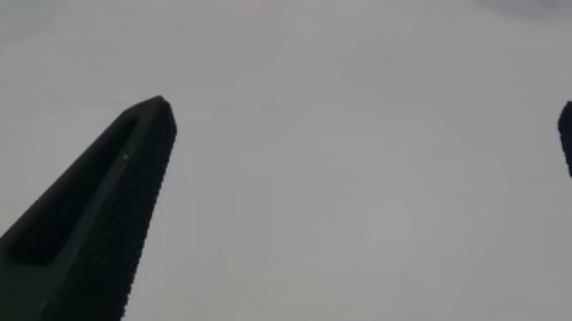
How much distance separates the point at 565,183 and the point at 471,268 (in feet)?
0.308

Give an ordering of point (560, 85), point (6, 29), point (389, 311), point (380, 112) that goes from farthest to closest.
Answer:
point (6, 29), point (560, 85), point (380, 112), point (389, 311)

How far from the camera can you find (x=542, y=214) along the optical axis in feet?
0.908

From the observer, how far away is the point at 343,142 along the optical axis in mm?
313

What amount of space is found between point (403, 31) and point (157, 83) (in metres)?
0.198

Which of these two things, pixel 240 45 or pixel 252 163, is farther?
pixel 240 45

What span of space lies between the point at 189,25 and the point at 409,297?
26.8cm

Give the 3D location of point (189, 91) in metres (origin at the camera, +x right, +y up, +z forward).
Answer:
(-0.064, 0.047, 0.342)

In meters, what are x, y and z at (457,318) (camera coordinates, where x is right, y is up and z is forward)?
(0.082, -0.076, 0.236)

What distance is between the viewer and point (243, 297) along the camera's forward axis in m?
0.243

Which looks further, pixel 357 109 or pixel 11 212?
pixel 357 109

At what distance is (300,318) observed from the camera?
236 millimetres

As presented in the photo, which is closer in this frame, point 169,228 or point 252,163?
point 169,228

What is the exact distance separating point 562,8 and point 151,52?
363 mm

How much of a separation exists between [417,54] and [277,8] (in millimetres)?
125

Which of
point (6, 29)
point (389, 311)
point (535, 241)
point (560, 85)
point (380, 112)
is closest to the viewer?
point (389, 311)

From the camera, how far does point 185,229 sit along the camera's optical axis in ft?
0.880

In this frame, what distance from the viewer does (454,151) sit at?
31.0 cm

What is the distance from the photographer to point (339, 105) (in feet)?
1.107

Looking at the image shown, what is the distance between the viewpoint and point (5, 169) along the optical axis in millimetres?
293

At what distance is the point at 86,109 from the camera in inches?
12.91

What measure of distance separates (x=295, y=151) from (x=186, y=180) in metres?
0.067

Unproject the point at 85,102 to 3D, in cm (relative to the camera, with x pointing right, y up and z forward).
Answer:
(-12.8, 3.8, 33.2)
